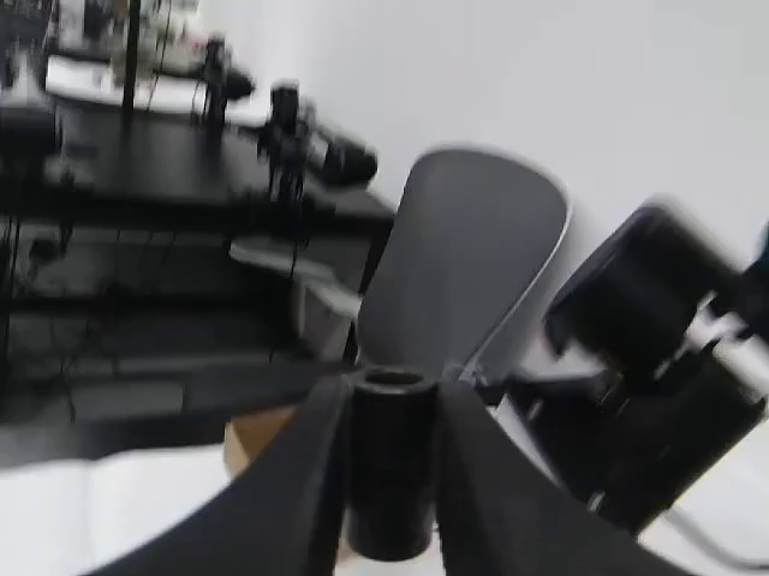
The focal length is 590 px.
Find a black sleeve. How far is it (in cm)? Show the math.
Location: (387, 468)
Edge pixels: (351, 464), (432, 467)
Size in the image = √((432 - 351)² + (467 - 464)²) = 81 px
True size ≈ 1.5 cm
Distance from the camera = focal length · true size / size in the image = 590 · 1.5 / 81 = 10.9 cm
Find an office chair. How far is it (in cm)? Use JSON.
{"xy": [463, 259], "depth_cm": 115.4}
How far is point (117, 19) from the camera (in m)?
2.841
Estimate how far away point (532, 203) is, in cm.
106.6
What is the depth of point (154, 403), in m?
1.810
